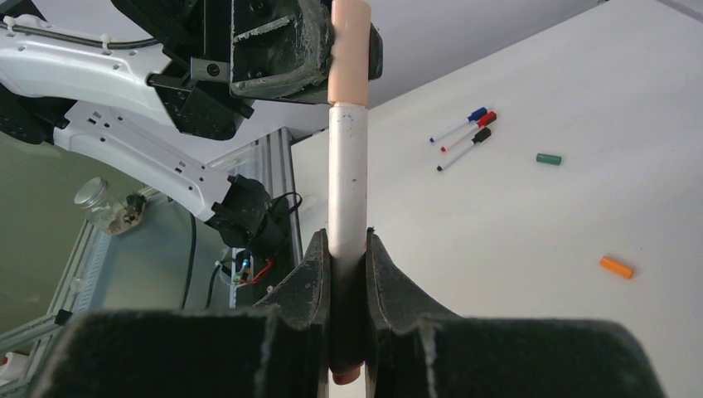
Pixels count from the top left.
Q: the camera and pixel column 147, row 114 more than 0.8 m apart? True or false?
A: False
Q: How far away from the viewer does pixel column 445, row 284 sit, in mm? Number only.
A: 456
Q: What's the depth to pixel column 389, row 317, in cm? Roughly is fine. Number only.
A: 7
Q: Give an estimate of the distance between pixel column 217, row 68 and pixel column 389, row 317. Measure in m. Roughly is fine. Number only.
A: 0.16
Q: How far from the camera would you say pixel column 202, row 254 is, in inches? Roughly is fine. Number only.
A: 26
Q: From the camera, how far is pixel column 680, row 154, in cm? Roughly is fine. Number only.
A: 44
